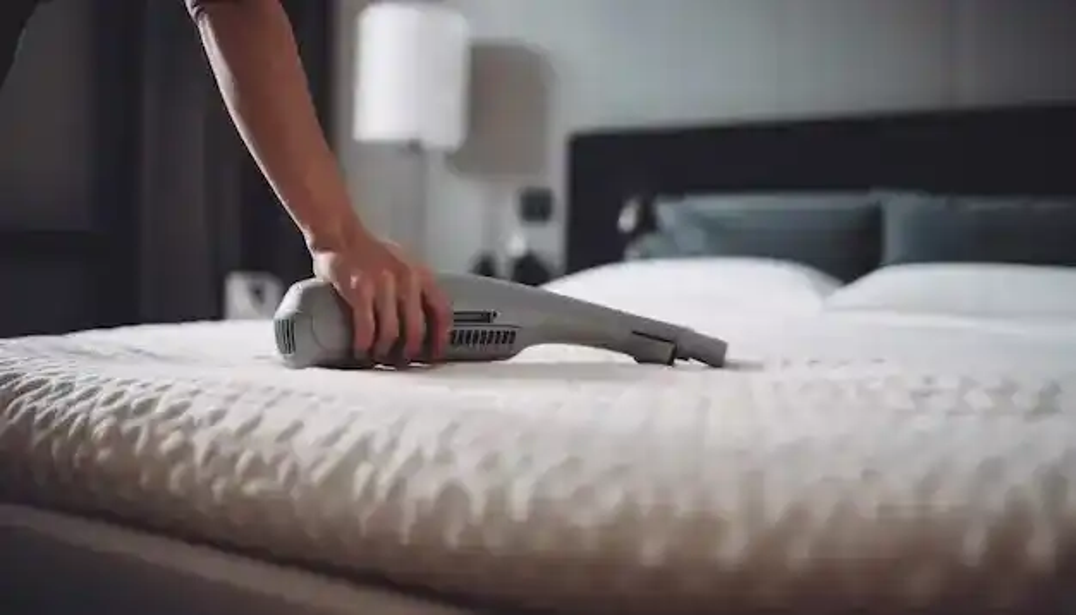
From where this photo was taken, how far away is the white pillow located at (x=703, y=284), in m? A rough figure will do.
approx. 3.81 m
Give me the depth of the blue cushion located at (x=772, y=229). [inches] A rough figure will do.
approx. 165 in
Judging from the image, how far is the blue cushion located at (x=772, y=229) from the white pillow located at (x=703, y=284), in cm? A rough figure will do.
approx. 43 cm
